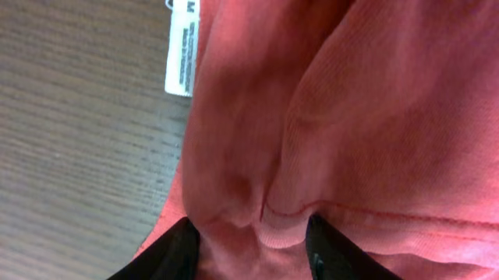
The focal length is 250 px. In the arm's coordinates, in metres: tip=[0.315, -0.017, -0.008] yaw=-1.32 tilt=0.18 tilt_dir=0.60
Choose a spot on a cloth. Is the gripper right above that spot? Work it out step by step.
Cloth: at (341, 131)
Where the gripper would land: (248, 229)
Gap right in the picture ~ 0.031 m
Gap up in the picture ~ 0.039 m
Picture right, in the arm's axes = (cos(yaw), sin(yaw)) = (cos(-1.32), sin(-1.32)) = (0.248, -0.969)
Picture up, in the arm's axes = (-sin(yaw), cos(yaw)) = (0.969, 0.248)
Move = gap right * picture right + gap up * picture up = 0.031 * (0.248, -0.969) + 0.039 * (0.969, 0.248) = (0.045, -0.020) m
Target = tip + move = (0.315, -0.017) + (0.045, -0.020) = (0.360, -0.037) m
Length of the move = sqrt(0.045**2 + (-0.020)**2) = 0.049 m
Lined up (within 0.02 m)? 0.049 >= 0.02, so no
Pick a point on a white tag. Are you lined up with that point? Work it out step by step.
White tag: at (184, 26)
Where the gripper would land: (248, 229)
Gap right in the picture ~ -0.020 m
Gap up in the picture ~ 0.071 m
Picture right, in the arm's axes = (cos(yaw), sin(yaw)) = (cos(-1.32), sin(-1.32)) = (0.248, -0.969)
Picture up, in the arm's axes = (-sin(yaw), cos(yaw)) = (0.969, 0.248)
Move = gap right * picture right + gap up * picture up = -0.020 * (0.248, -0.969) + 0.071 * (0.969, 0.248) = (0.064, 0.037) m
Target = tip + move = (0.315, -0.017) + (0.064, 0.037) = (0.379, 0.020) m
Length of the move = sqrt(0.064**2 + 0.037**2) = 0.074 m
Lined up (within 0.02 m)? 0.074 >= 0.02, so no
